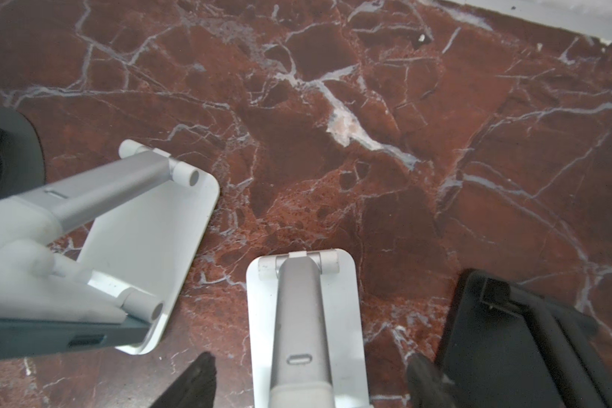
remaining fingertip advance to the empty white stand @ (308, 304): 2 cm
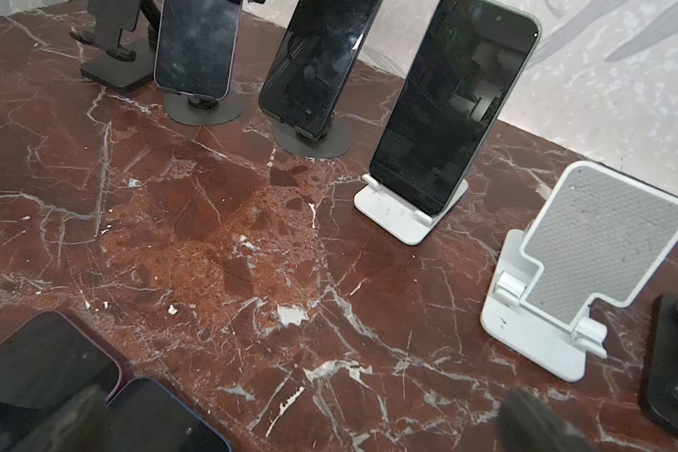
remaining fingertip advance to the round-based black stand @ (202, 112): 34 cm
